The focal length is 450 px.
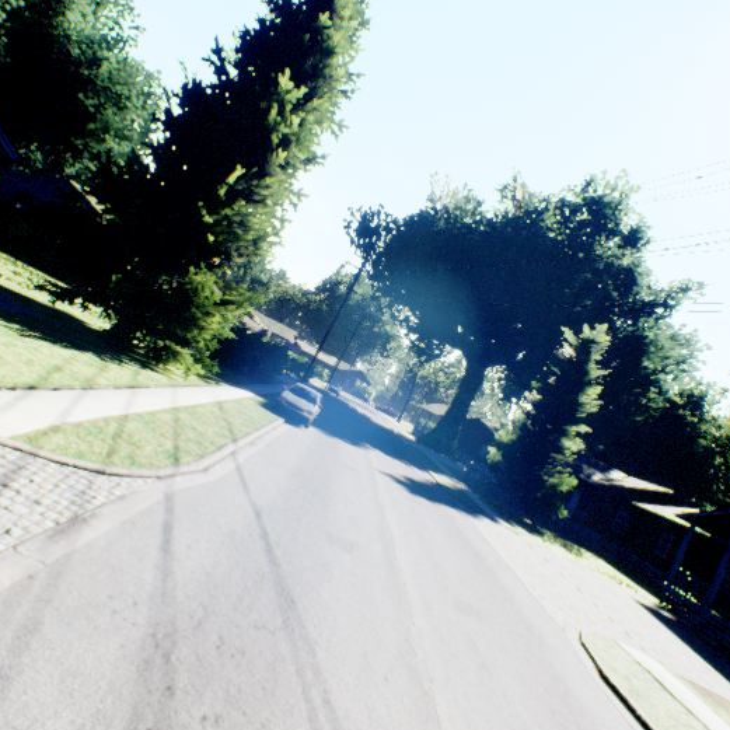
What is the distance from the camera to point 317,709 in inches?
170

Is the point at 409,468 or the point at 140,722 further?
the point at 409,468

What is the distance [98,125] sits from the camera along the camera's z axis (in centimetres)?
2512

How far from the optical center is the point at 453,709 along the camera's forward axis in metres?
5.39

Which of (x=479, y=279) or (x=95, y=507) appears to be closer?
(x=95, y=507)

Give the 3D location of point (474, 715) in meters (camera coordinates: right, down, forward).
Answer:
(1.31, 4.16, 5.50)

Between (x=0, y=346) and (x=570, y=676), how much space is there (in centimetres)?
1338

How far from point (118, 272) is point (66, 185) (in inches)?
946

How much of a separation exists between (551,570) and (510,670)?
11093 millimetres

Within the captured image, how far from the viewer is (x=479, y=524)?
1888cm

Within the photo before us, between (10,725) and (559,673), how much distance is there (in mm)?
8286

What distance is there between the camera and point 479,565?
12.5 metres

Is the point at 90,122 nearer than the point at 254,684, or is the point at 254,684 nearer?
the point at 254,684

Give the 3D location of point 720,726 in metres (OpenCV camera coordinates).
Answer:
(7.18, 7.26, 9.24)

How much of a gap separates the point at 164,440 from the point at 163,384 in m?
5.61

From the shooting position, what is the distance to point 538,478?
2819cm

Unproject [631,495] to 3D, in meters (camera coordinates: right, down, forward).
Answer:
(21.07, 10.23, 35.60)

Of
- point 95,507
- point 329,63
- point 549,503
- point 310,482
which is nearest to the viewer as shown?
point 95,507

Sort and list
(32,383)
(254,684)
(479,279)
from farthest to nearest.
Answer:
(479,279) → (32,383) → (254,684)

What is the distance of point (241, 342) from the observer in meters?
31.8

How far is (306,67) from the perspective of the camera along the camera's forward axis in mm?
18184

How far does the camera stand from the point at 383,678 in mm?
5284

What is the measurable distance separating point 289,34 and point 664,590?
31.6 metres
